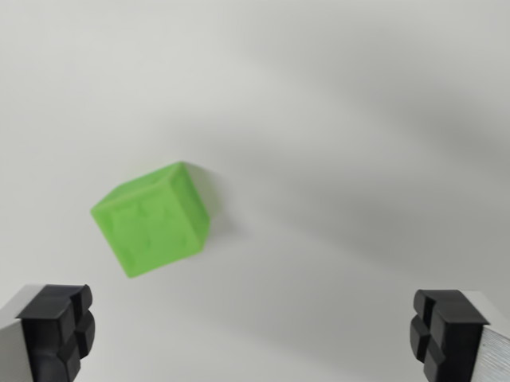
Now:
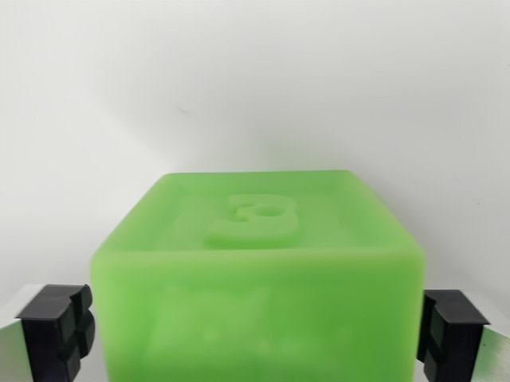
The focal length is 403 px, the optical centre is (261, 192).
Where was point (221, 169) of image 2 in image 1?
[133, 175]
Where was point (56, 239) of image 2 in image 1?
[88, 222]
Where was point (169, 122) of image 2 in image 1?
[109, 165]
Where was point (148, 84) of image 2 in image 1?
[96, 155]
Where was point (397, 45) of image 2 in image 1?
[172, 111]
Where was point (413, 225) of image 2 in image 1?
[211, 169]
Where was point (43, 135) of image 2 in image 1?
[69, 186]
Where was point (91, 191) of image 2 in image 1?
[93, 200]
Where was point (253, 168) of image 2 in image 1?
[144, 170]
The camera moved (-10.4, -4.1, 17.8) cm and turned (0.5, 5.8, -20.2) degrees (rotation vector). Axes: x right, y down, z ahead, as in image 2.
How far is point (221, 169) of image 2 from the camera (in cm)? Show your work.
Match in image 1: (133, 175)
Lens distortion: small
Corrected for the turn = (133, 175) rotated by (-0.5, -5.8, 20.2) degrees = (101, 126)
Parallax in x = 101 - 221 = -120 px
Pixels from centre = 101 - 261 = -160 px
Depth = (focal length * move right - pixels from centre * move ahead) / parallax = (403 * (-10.4) - (-160) * 17.8) / (-120) = (-4191.2 - (-2848)) / (-120) = -1343.2 / (-120) = 11.2 cm
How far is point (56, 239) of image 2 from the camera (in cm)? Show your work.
Match in image 1: (88, 222)
Lens distortion: small
Corrected for the turn = (88, 222) rotated by (-0.5, -5.8, 20.2) degrees = (38, 155)
Parallax in y = 155 - 239 = -84 px
Pixels from centre = 155 - 192 = -37 px
Depth = (focal length * move down - pixels from centre * move ahead) / parallax = (403 * (-4.1) - (-37) * 17.8) / (-84) = (-1652.3 - (-658.6)) / (-84) = -993.7 / (-84) = 11.8 cm
